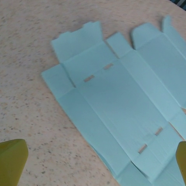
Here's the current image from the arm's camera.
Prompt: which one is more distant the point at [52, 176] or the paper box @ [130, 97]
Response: the paper box @ [130, 97]

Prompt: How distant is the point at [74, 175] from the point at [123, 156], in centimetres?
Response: 7.8 centimetres

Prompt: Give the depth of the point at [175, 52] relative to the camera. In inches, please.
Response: 12.9 inches

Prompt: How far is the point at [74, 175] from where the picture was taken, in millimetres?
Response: 209 millimetres

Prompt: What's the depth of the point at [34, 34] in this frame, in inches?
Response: 10.3 inches

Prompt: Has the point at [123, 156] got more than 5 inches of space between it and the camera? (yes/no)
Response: yes

